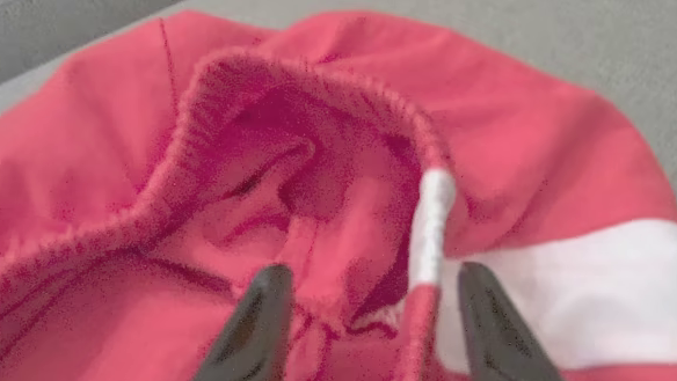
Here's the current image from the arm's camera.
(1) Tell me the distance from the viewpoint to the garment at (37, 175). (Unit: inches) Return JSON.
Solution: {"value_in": 5.9}
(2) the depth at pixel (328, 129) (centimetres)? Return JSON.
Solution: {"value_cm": 15.3}
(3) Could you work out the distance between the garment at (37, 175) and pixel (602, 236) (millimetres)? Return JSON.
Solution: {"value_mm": 139}
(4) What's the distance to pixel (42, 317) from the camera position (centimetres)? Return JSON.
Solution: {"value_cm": 14.4}
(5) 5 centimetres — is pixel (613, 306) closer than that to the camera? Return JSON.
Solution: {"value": false}
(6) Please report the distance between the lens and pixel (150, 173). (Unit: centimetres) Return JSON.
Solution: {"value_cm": 15.3}
